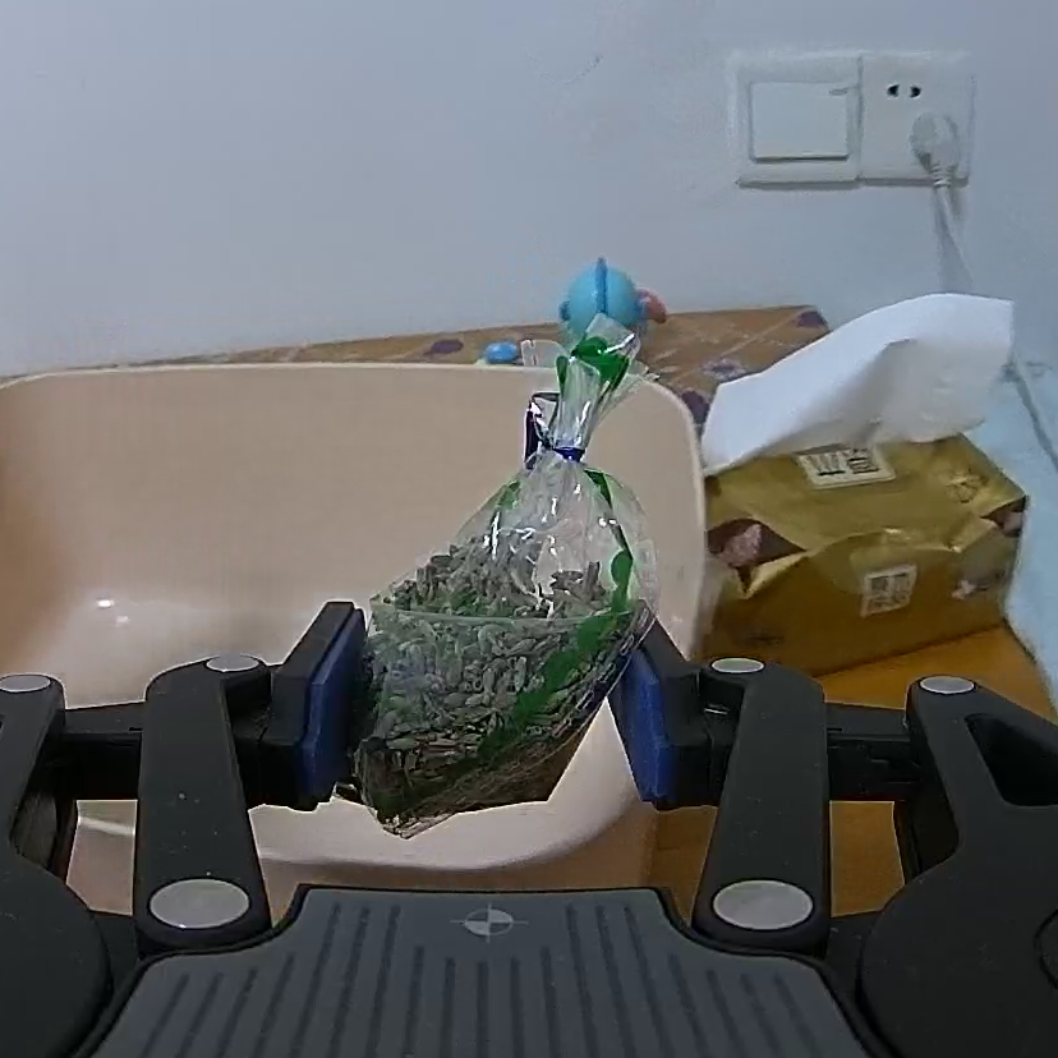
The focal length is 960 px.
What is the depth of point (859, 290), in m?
0.649
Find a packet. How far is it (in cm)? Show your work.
Location: (498, 652)
Opposite edges: (449, 545), (631, 653)
Size in pixels = √((631 − 449)² + (653 − 545)²) = 212 px
Physical size ≈ 2.8 cm
Depth = focal length × physical size ÷ size in pixels = 960 × 2.8 ÷ 212 = 12.7 cm
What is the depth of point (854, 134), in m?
0.593
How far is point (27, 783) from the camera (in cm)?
7.0
